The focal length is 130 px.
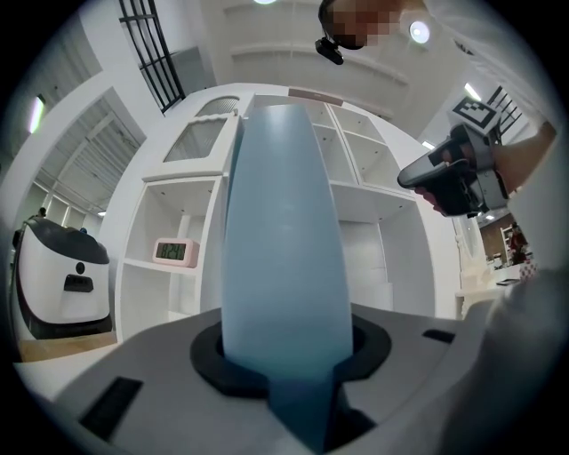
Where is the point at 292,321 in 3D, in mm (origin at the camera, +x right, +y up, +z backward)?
(3, -49, -62)

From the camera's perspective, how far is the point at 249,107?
1.565 feet

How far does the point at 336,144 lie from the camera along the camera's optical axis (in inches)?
18.89

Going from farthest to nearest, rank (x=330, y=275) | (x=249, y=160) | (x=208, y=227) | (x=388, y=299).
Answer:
(x=388, y=299), (x=208, y=227), (x=249, y=160), (x=330, y=275)

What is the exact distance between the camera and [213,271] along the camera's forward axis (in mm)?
300

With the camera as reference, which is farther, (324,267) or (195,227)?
(195,227)

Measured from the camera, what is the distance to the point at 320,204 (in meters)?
0.086

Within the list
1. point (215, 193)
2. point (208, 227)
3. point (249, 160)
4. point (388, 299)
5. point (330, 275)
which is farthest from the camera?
point (388, 299)

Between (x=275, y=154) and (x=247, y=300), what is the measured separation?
107 mm

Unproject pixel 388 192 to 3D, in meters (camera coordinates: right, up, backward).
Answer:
(0.349, 0.126, -0.384)

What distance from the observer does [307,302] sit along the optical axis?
6.6 cm

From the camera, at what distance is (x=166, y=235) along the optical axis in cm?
39.8

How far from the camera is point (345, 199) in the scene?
43.1cm

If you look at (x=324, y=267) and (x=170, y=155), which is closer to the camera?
(x=324, y=267)

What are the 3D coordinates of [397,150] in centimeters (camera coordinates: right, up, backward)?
(96.0, 67.9, -86.0)

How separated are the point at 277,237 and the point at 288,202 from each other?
0.025 metres

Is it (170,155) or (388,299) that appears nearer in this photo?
(170,155)

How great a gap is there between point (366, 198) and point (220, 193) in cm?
46.1

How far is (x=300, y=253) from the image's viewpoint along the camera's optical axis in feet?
0.247

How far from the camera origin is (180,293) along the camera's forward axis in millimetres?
422

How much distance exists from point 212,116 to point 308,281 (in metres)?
0.672

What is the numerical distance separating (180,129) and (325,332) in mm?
715

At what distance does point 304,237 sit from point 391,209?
590 millimetres
